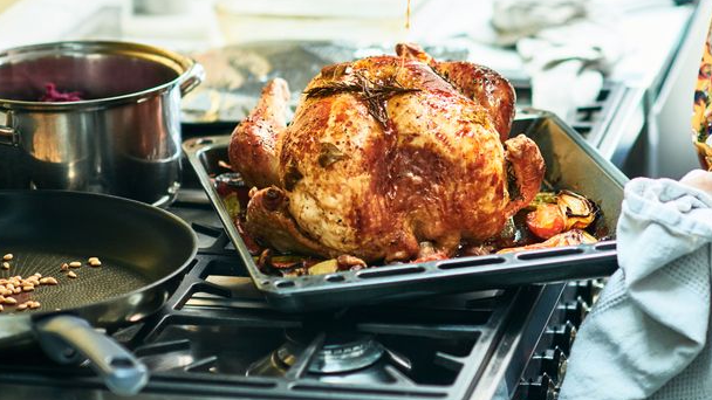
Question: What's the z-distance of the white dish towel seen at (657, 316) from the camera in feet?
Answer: 5.8 feet

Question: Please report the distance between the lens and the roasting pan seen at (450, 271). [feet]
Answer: 5.9 feet

